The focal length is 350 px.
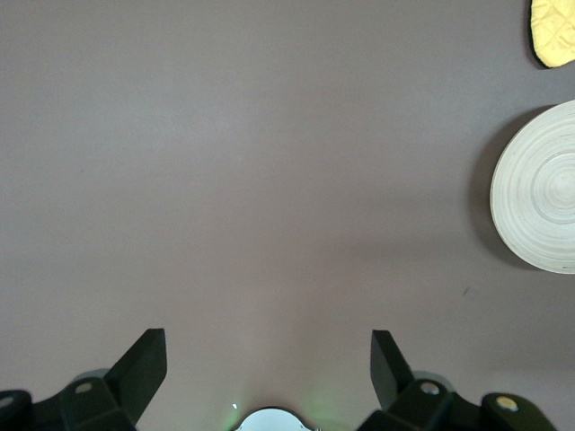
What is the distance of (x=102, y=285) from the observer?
2.209 ft

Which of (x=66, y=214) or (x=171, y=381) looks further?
(x=171, y=381)

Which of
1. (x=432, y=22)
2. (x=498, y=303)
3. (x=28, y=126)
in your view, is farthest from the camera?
(x=498, y=303)

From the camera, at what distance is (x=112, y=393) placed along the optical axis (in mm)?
110

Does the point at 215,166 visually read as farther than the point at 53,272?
No

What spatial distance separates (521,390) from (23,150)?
106.9cm

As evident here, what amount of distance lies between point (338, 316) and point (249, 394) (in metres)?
0.249

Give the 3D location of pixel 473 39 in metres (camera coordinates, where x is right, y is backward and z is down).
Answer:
(0.310, -0.582, -0.304)

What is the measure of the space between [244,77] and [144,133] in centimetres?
20.5

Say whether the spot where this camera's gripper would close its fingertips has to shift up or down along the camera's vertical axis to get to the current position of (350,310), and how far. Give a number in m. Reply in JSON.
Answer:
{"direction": "down", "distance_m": 0.114}

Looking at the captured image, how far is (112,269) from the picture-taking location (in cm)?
66.7

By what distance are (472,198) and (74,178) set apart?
731 millimetres

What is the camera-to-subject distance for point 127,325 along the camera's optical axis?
0.688m

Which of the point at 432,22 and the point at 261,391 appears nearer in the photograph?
the point at 432,22

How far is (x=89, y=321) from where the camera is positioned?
0.687 m

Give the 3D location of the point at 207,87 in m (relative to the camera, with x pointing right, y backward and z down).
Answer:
(-0.145, -0.602, -0.229)

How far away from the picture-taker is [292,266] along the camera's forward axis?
25.98 inches

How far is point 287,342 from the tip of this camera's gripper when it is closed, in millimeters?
556

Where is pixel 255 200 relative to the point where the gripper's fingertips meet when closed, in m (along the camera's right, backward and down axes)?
(-0.053, -0.473, -0.096)

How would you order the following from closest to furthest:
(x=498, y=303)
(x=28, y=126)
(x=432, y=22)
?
1. (x=432, y=22)
2. (x=28, y=126)
3. (x=498, y=303)

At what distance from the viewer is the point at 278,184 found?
24.85 inches

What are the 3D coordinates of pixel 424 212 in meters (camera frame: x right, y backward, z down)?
(0.246, -0.638, -0.013)

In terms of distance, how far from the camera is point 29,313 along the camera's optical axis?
0.686m

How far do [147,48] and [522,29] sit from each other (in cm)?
63.3

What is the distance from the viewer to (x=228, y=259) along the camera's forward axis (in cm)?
65.9

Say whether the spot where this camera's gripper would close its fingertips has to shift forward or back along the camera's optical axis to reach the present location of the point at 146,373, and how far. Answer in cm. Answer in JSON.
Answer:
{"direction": "back", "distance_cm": 3.3}

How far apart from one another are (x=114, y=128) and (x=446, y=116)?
0.588 metres
